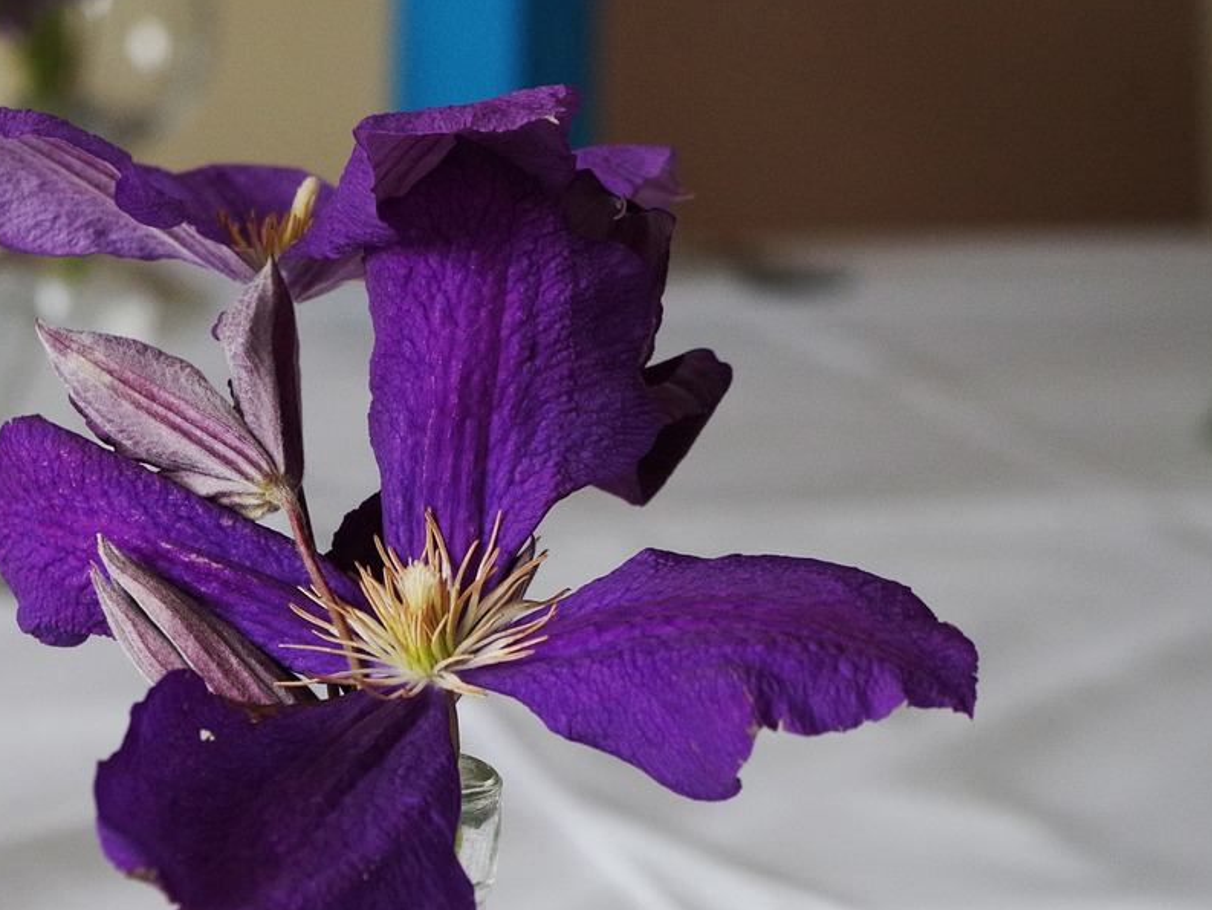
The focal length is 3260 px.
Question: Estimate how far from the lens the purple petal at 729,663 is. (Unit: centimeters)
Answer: 39.1 cm

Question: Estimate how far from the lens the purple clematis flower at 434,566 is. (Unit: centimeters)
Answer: 40.2 cm

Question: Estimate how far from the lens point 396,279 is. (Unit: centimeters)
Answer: 40.0 cm

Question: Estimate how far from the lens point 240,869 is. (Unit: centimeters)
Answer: 37.8 cm

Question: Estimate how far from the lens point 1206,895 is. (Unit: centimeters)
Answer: 54.8 cm

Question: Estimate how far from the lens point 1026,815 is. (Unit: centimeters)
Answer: 57.5 cm

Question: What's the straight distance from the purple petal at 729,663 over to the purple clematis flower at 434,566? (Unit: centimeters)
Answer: 3.9 cm

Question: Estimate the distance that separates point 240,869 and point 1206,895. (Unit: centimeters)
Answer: 22.6 cm

